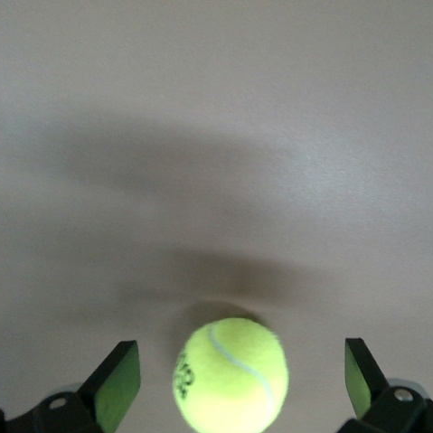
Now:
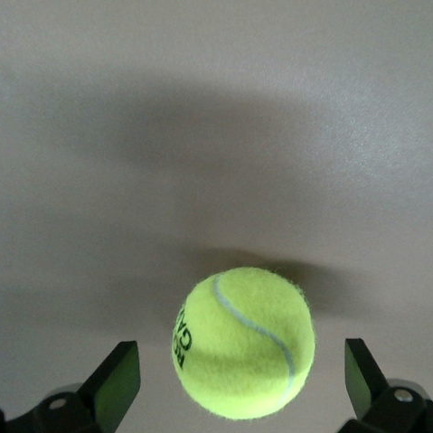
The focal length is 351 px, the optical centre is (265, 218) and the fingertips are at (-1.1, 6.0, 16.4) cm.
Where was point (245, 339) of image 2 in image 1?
[235, 376]
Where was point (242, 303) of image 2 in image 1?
[232, 347]
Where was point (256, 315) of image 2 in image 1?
[243, 357]
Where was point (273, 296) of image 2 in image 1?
[256, 342]
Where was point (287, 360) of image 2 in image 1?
[268, 391]
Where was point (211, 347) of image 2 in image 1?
[209, 383]
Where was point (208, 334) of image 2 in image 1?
[206, 373]
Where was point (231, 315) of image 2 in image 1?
[224, 356]
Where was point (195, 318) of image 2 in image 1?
[196, 360]
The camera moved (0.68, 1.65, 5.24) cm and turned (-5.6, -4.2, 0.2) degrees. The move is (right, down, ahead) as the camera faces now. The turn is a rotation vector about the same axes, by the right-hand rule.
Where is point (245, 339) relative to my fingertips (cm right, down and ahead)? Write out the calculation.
Match in image 1: (235, 376)
Lens distortion: small
Without the rotation = (235, 376) rotated by (5.6, 4.2, -0.2) degrees = (262, 336)
Disparity in x = 262 − 245 = 17 px
Pixels from centre = 262 − 265 = -3 px
Depth = (focal length × move right − pixels from centre × move ahead) / disparity = (351 × 0.68 − (-3) × 5.24) / 17 = (238.68 − (-15.72)) / 17 = 254.4 / 17 = 15.0 cm
Right of the camera = (x − centre x) × depth / focal length = (245 − 265) × 15.0 / 351 = -0.9 cm
Down from the camera = (y − centre y) × depth / focal length = (339 − 218) × 15.0 / 351 = 5.2 cm
Offset = (right, down, depth) − fingertips = (-0.9, 5.2, 15.0) − (-1.1, 6.0, 16.4) = (0.2, -0.8, -1.4) cm
Would closing now pinch that exact spot? yes
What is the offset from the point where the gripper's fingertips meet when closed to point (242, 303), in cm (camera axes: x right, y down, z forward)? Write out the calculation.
Match in image 1: (232, 347)
Lens distortion: small
Without the rotation = (232, 347) rotated by (5.6, 4.2, -0.2) degrees = (259, 309)
Disparity in x = 259 − 242 = 17 px
Pixels from centre = 259 − 265 = -6 px
Depth = (focal length × move right − pixels from centre × move ahead) / disparity = (351 × 0.68 − (-6) × 5.24) / 17 = (238.68 − (-31.44)) / 17 = 270.12 / 17 = 15.9 cm
Right of the camera = (x − centre x) × depth / focal length = (242 − 265) × 15.9 / 351 = -1.0 cm
Down from the camera = (y − centre y) × depth / focal length = (303 − 218) × 15.9 / 351 = 3.9 cm
Offset = (right, down, depth) − fingertips = (-1.0, 3.9, 15.9) − (-1.1, 6.0, 16.4) = (0.1, -2.1, -0.5) cm
Would closing now pinch that exact spot? no
